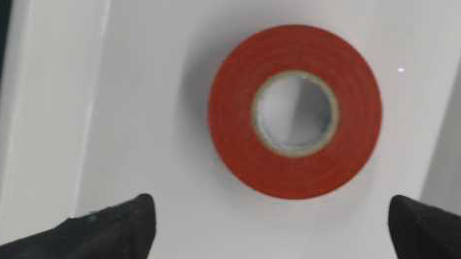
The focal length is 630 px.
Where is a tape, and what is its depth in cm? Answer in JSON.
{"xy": [303, 169], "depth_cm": 26.0}
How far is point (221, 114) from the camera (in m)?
0.26
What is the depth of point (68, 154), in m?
0.28
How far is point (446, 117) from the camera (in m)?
0.28
